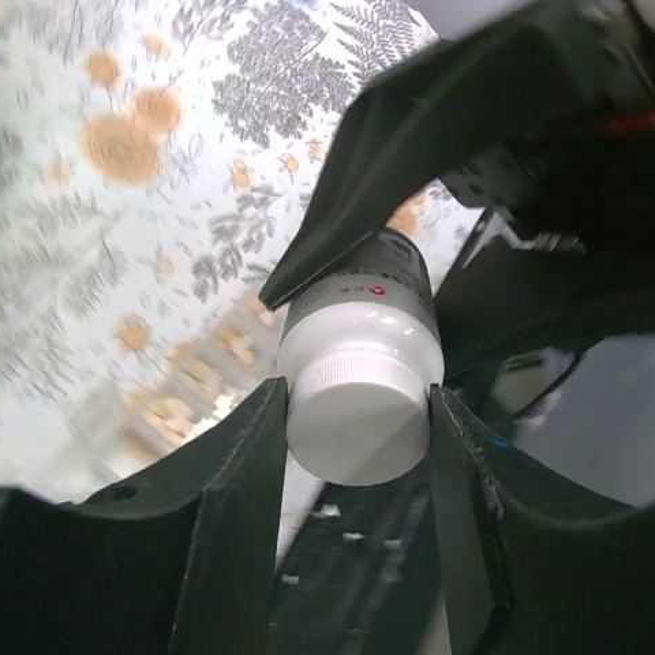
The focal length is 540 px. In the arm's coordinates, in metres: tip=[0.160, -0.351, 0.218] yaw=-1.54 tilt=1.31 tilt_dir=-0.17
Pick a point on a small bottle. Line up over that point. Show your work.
Small bottle: pixel (362, 360)
Spot straight below the gripper: (359, 397)
Gap right in the picture ≈ -0.009 m
Gap up in the picture ≈ 0.005 m
Picture right, in the arm's axes = (cos(yaw), sin(yaw)) = (cos(-1.54), sin(-1.54)) = (0.031, -1.000)
Picture up, in the arm's axes = (-sin(yaw), cos(yaw)) = (1.000, 0.031)
Move = gap right × picture right + gap up × picture up = -0.009 × (0.031, -1.000) + 0.005 × (1.000, 0.031) = (0.005, 0.009) m
New position = tip + move = (0.160, -0.351) + (0.005, 0.009) = (0.165, -0.342) m
Distance to move = √(0.005² + 0.009²) = 0.010 m
Already lined up (within 0.02 m)? 0.010 < 0.02, so yes
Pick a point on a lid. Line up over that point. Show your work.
Lid: pixel (358, 416)
Spot straight below the gripper: (359, 397)
Gap right in the picture ≈ -0.006 m
Gap up in the picture ≈ -0.008 m
Picture right, in the arm's axes = (cos(yaw), sin(yaw)) = (cos(-1.54), sin(-1.54)) = (0.031, -1.000)
Picture up, in the arm's axes = (-sin(yaw), cos(yaw)) = (1.000, 0.031)
Move = gap right × picture right + gap up × picture up = -0.006 × (0.031, -1.000) + (-0.008) × (1.000, 0.031) = (-0.008, 0.006) m
New position = tip + move = (0.160, -0.351) + (-0.008, 0.006) = (0.152, -0.345) m
Distance to move = √((-0.008)² + 0.006²) = 0.010 m
Already lined up (within 0.02 m)? 0.010 < 0.02, so yes
